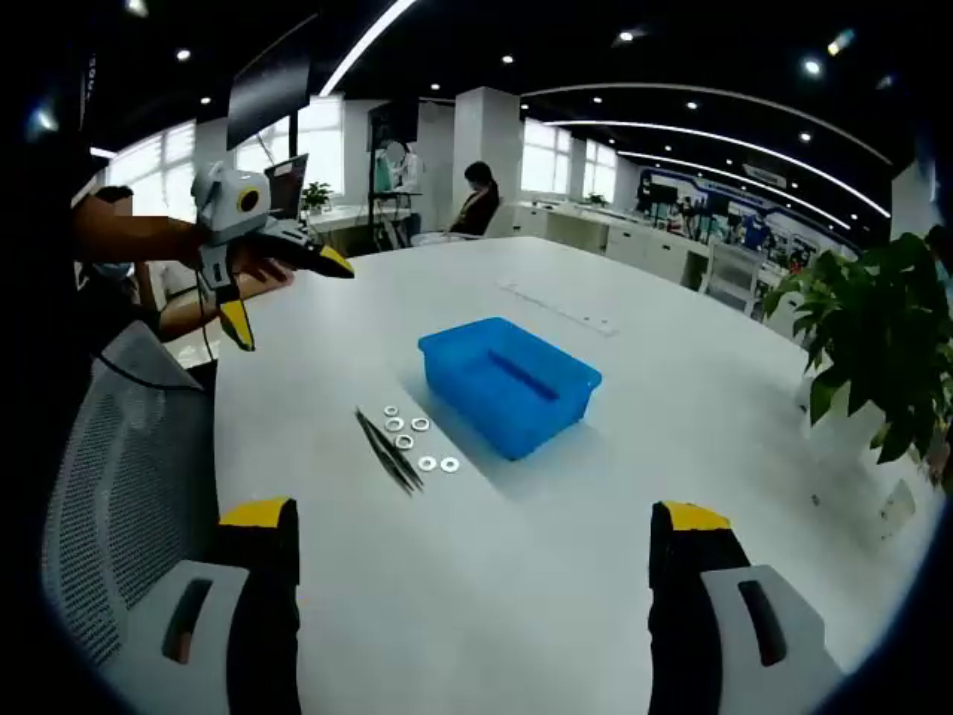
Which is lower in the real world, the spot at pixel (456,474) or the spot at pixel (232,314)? spot at pixel (456,474)
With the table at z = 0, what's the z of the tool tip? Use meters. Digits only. 0.099
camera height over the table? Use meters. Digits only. 0.218
